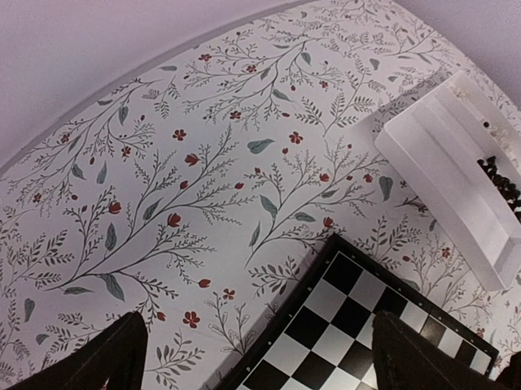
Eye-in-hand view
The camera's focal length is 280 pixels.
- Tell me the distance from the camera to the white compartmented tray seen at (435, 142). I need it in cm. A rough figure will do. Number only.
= 34
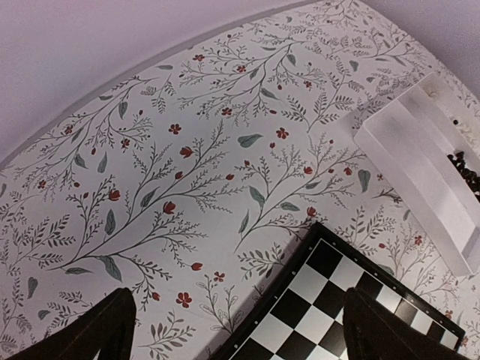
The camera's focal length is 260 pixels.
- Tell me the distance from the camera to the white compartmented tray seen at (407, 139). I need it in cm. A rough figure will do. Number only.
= 33
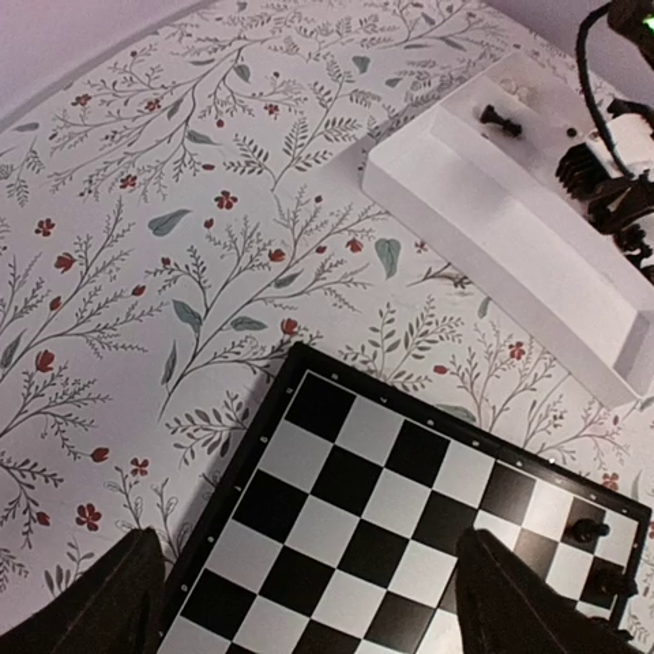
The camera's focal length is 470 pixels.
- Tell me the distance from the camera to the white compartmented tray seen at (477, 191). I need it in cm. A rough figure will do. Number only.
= 35
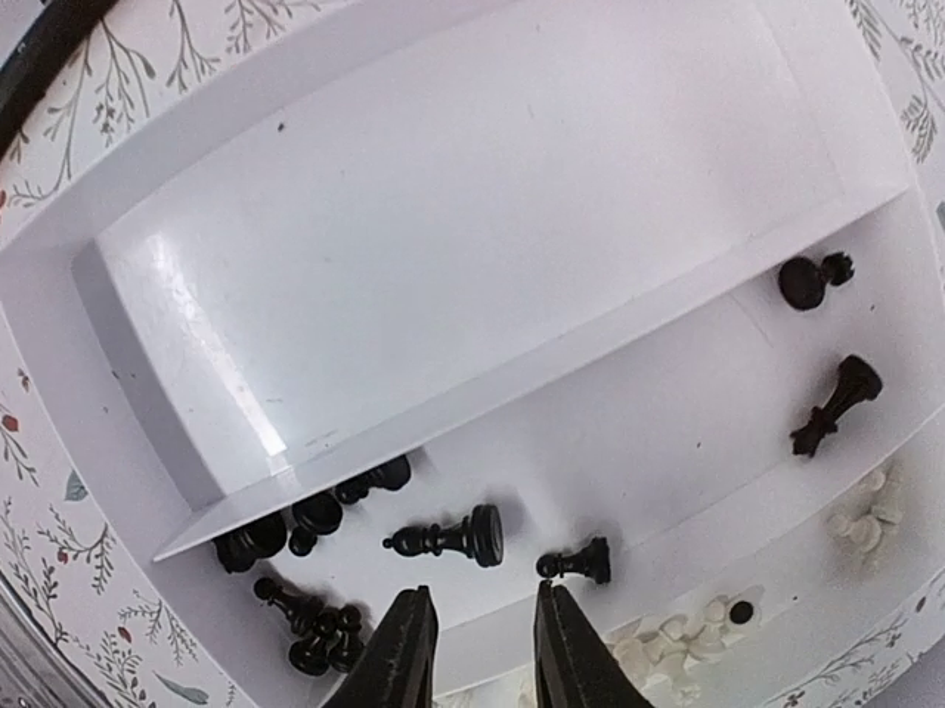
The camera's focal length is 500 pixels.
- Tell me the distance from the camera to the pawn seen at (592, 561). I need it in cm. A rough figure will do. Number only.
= 15
